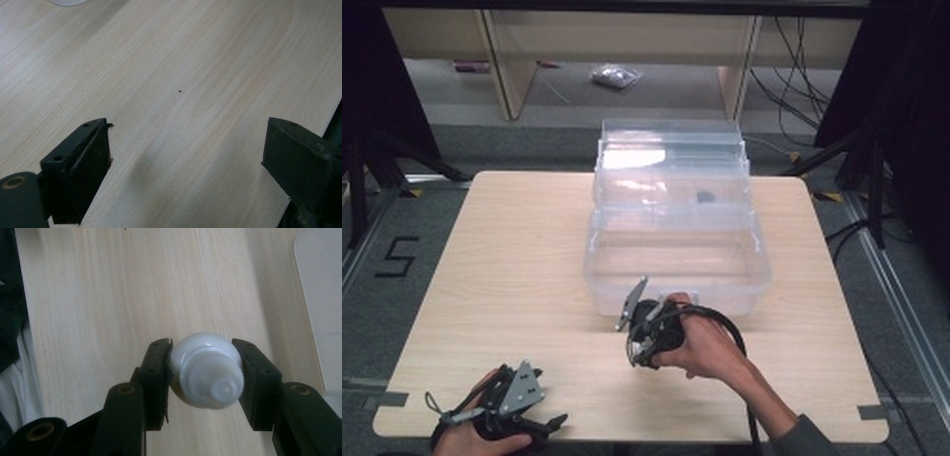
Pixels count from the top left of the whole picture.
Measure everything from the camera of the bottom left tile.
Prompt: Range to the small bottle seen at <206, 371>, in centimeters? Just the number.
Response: 7.1

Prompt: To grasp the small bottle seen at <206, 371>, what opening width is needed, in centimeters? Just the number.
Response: 2.6

